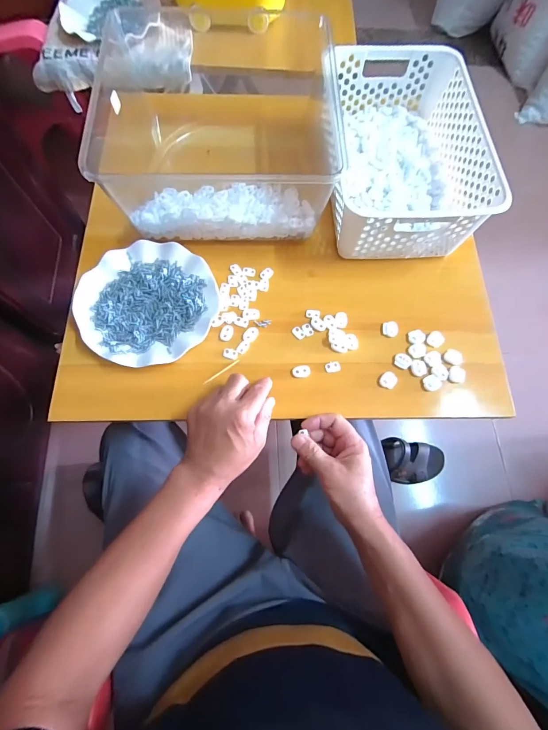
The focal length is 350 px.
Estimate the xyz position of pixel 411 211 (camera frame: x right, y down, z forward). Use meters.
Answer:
(0.198, -0.222, 0.500)

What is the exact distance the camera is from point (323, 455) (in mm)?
402

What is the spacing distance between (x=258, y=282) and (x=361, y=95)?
361 millimetres

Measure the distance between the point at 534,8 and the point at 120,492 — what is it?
1.984 metres

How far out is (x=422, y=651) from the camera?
33.5 cm

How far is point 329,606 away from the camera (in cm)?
43.1

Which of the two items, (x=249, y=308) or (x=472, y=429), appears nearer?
(x=249, y=308)

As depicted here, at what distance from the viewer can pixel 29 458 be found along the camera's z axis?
2.561 feet

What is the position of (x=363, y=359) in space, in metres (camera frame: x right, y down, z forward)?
(0.121, -0.007, 0.468)

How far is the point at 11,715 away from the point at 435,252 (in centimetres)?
65.7

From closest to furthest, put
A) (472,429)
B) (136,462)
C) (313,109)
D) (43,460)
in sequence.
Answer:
(136,462) < (313,109) < (43,460) < (472,429)

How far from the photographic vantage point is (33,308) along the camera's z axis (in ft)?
2.574

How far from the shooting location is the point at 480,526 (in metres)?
0.732

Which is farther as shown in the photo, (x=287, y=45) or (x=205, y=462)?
(x=287, y=45)

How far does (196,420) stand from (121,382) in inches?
5.47

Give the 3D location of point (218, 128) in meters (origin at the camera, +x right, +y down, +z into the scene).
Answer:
(-0.095, -0.401, 0.585)

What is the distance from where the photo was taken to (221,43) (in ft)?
2.190

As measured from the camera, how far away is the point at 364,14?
157.3 centimetres

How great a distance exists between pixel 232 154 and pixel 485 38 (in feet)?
5.430

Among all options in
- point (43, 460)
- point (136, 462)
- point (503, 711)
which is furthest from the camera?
point (43, 460)

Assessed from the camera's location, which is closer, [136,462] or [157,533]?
[157,533]

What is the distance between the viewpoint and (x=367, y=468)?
0.398 meters

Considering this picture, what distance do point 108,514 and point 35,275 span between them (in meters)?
0.608
